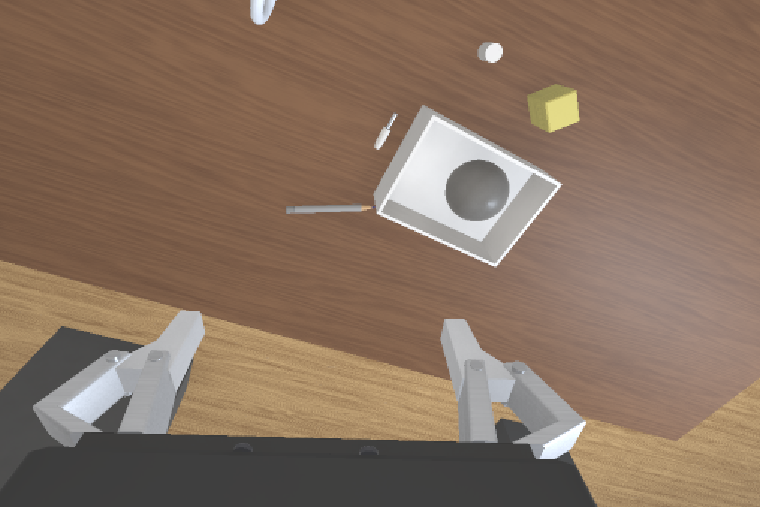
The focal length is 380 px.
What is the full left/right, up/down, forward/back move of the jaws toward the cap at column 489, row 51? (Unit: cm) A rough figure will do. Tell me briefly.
Should be 14 cm right, 9 cm up and 28 cm forward.
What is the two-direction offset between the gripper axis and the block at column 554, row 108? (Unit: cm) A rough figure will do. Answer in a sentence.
Move 20 cm right and 4 cm up to align with the block at column 554, row 108.
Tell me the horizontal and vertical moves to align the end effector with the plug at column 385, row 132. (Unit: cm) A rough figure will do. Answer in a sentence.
Adjust 5 cm right and 1 cm up.
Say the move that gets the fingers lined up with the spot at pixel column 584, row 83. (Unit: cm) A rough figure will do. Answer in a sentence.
It needs 25 cm right and 5 cm up.
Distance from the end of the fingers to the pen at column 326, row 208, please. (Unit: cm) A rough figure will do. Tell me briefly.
approx 31 cm
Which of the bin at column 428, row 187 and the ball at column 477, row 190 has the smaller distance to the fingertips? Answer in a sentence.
The answer is the ball.
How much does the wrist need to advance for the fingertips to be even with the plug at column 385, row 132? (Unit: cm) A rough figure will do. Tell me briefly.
Close to 30 cm.
